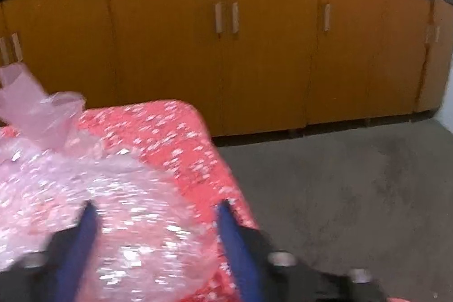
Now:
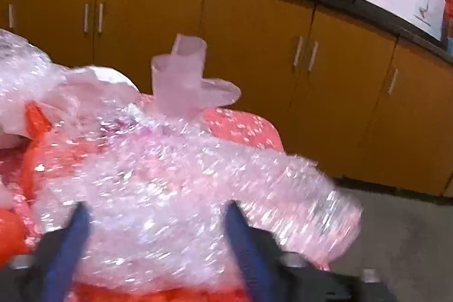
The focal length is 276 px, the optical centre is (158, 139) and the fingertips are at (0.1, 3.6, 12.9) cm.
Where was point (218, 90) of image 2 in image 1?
[66, 103]
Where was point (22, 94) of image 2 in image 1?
out of view
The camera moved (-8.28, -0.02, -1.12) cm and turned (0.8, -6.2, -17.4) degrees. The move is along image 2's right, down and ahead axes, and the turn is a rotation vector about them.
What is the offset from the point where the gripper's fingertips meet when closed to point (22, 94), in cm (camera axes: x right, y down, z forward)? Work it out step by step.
Same point in image 1: out of view, so can't triangulate
Depth by eye ≈ 20.9 cm
Right of the camera ≈ -11.4 cm
Down from the camera ≈ -3.8 cm
Offset = (right, down, depth) - fingertips = (-11.4, -3.8, 20.9) - (0.1, 3.6, 12.9) = (-11.5, -7.4, 8.0) cm
Between the fingers? no
